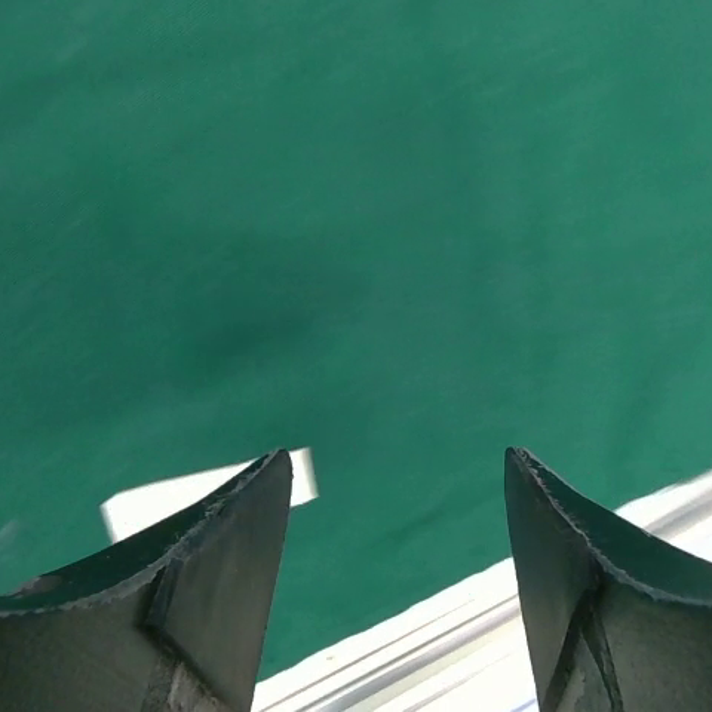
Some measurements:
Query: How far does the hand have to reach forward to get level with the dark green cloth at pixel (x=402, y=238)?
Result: 99 millimetres
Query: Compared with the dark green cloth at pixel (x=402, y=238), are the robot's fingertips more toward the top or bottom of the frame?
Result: bottom
